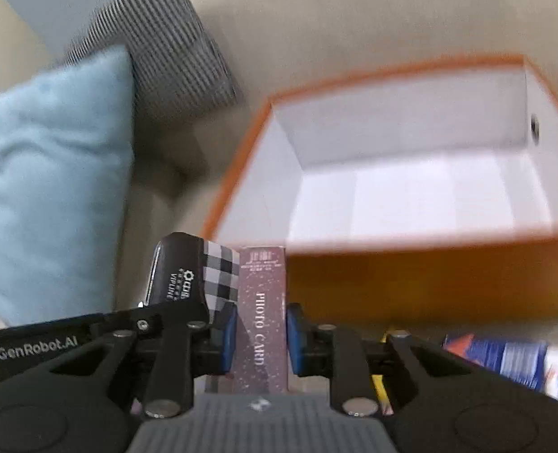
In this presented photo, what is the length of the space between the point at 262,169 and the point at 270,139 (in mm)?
47

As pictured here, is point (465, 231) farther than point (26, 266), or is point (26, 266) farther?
point (26, 266)

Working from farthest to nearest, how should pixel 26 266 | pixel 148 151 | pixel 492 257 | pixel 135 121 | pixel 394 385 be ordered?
1. pixel 148 151
2. pixel 135 121
3. pixel 26 266
4. pixel 492 257
5. pixel 394 385

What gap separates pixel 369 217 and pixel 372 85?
0.500 feet

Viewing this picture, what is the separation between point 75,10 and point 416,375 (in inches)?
39.62

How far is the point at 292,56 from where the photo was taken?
0.412 m

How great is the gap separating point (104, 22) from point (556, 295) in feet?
1.982

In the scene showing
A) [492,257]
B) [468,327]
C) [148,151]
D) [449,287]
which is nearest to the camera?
[492,257]

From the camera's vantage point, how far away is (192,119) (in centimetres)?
47.7

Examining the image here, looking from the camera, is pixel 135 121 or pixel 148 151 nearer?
pixel 135 121

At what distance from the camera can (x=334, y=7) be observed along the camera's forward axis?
0.354 metres

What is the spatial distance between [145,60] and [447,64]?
387 mm

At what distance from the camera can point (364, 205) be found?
15.61 inches

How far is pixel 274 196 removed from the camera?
0.398m

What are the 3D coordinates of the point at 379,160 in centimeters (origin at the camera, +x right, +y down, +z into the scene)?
(13.0, -8.6, 41.7)

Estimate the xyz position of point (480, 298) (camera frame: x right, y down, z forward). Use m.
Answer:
(0.157, 0.056, 0.224)

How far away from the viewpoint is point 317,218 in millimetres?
419

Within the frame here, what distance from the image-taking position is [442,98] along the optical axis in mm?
320

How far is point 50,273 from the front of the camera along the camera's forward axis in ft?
1.282

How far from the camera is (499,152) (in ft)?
1.118

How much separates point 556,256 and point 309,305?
0.216 m

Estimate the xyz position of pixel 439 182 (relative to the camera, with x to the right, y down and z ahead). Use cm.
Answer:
(19.0, -5.2, 36.4)

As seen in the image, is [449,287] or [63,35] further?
[63,35]
